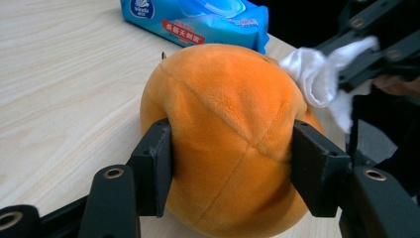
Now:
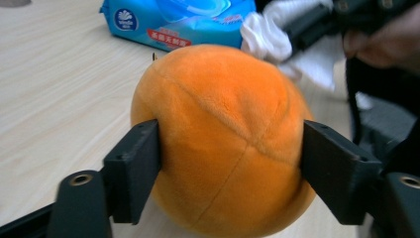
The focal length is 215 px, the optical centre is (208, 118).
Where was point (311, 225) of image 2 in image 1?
[307, 227]
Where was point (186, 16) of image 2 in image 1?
[204, 13]
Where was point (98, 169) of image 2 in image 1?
[106, 150]
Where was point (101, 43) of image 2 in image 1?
[113, 26]
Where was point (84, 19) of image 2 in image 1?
[97, 0]
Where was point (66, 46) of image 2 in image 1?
[78, 24]
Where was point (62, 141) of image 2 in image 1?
[71, 118]
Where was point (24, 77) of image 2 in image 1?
[33, 49]
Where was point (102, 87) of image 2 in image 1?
[113, 70]
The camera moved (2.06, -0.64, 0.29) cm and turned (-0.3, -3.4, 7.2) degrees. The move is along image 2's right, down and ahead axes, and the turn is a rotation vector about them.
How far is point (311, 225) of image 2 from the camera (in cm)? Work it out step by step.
Same point in image 1: (307, 227)
Lens distortion: small
Corrected for the turn = (307, 227) rotated by (0.3, 3.4, -7.2) degrees = (336, 215)
Disparity in x = 336 - 311 = 25 px
Pixels from centre = 336 - 208 = 128 px
Depth = (focal length · move right - pixels from centre · move ahead) / disparity = (215 · 2.06 - 128 · 0.29) / 25 = (442.9 - 37.12) / 25 = 405.78 / 25 = 16.2 cm
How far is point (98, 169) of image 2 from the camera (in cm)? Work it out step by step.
Same point in image 1: (106, 150)
Lens distortion: small
Corrected for the turn = (106, 150) rotated by (0.3, 3.4, -7.2) degrees = (126, 159)
Disparity in x = 126 - 98 = 28 px
Pixels from centre = 126 - 208 = -82 px
Depth = (focal length · move right - pixels from centre · move ahead) / disparity = (215 · 2.06 - (-82) · 0.29) / 28 = (442.9 - (-23.78)) / 28 = 466.68 / 28 = 16.7 cm
